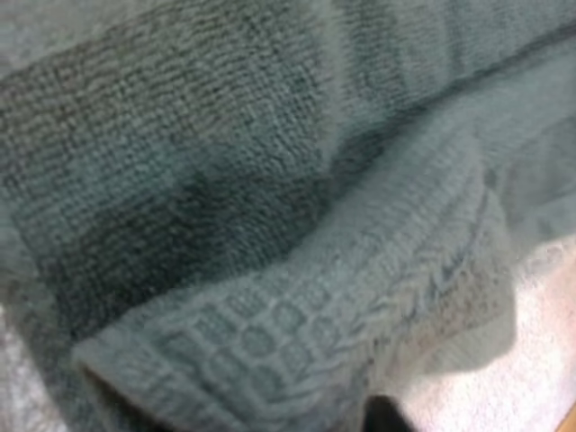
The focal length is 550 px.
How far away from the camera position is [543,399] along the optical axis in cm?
31.1

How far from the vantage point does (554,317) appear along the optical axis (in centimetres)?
30.7

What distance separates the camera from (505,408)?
268mm
